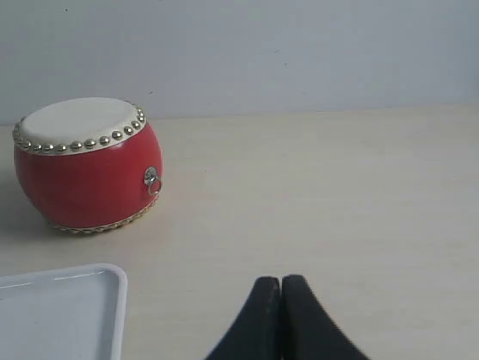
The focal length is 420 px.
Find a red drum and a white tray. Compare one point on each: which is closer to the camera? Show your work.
Red drum: pixel (89, 163), depth ≈ 38.5 cm
White tray: pixel (62, 316), depth ≈ 34.5 cm
Compare the depths: 34.5 < 38.5
Closer: white tray
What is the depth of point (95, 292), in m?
0.36
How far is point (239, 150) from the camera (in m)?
0.58
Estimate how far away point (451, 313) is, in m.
0.35
